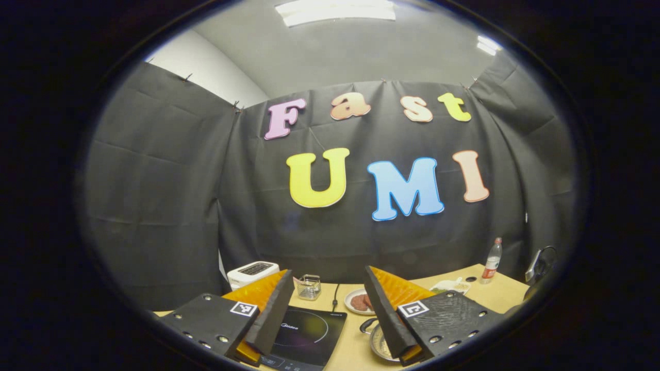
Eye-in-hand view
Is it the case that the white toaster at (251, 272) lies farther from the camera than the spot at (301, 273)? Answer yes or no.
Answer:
No.
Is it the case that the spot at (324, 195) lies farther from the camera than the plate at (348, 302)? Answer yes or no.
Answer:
Yes.
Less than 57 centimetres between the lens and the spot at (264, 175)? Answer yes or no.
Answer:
No.
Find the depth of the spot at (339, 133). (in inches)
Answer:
About 34.6 inches.
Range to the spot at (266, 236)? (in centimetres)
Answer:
About 84.1 centimetres.
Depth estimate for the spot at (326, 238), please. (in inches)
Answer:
About 30.6 inches.
